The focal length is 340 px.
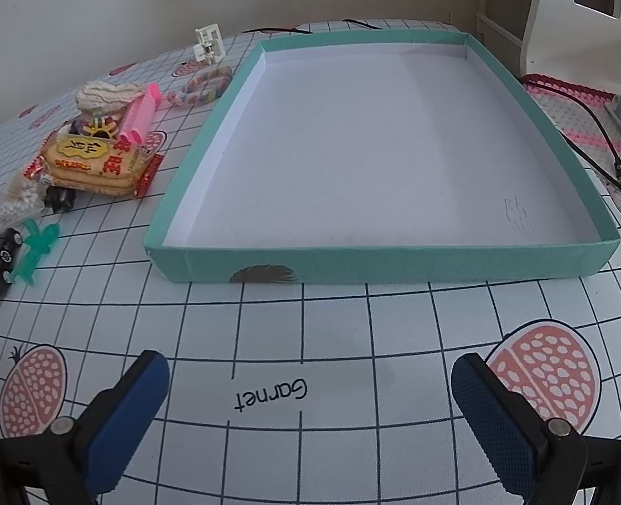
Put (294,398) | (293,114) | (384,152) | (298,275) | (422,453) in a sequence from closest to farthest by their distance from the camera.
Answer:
(422,453) < (294,398) < (298,275) < (384,152) < (293,114)

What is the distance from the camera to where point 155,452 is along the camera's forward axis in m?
0.116

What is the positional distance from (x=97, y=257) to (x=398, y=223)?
186 millimetres

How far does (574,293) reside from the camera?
135 millimetres

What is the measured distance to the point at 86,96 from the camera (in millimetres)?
249

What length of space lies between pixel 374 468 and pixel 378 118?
22.3cm

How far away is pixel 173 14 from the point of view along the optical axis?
0.489 meters

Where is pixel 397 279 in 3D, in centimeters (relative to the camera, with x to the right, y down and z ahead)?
(3.9, 1.2, 14.9)

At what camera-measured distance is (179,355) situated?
14.4 centimetres

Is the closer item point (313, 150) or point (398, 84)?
point (313, 150)

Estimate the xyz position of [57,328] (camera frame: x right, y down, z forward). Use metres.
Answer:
(-0.152, 0.045, 0.160)

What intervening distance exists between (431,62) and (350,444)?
13.63 inches

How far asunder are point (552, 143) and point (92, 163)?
0.311 meters

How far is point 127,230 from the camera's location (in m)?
0.202

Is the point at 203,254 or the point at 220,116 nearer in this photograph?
the point at 203,254

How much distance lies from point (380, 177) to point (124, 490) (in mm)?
213

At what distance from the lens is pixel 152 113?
0.293 meters

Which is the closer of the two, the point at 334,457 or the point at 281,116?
the point at 334,457

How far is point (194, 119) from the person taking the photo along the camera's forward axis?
0.936 ft

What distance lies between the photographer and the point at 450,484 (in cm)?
9.7

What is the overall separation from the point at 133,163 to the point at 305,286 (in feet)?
0.516

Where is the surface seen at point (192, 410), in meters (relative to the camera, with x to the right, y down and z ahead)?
(-0.050, 0.067, 0.128)

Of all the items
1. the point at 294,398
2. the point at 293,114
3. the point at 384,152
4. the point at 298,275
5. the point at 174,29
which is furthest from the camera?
the point at 174,29
